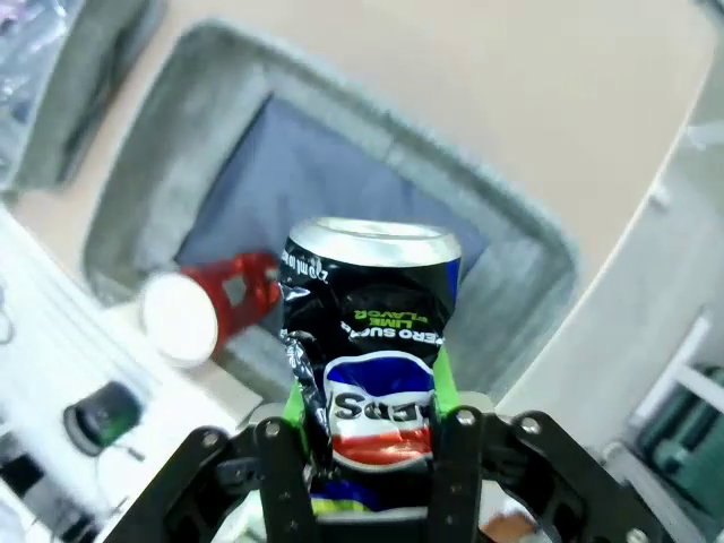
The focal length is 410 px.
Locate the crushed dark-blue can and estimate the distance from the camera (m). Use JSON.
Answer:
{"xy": [370, 341], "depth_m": 0.112}

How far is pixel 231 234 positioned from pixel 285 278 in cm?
18.6

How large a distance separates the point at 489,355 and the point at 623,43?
25.2cm

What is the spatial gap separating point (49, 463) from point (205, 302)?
0.606m

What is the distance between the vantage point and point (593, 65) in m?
0.222

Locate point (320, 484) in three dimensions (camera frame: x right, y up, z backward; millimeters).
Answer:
(-10, -59, -112)

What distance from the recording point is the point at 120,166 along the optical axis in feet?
0.722

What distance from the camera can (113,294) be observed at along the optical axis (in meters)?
0.269

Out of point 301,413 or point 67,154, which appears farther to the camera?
point 67,154

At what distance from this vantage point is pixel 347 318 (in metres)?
0.112

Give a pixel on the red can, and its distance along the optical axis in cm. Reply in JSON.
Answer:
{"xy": [221, 299], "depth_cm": 21.3}

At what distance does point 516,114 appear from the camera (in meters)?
0.240

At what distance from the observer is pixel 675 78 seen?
0.676ft

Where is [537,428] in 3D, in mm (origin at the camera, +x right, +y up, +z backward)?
(50, -39, -101)

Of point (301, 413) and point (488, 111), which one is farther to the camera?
point (488, 111)

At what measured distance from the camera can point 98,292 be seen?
0.848 ft

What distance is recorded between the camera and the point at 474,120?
248mm

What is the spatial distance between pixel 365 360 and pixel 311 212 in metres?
0.178
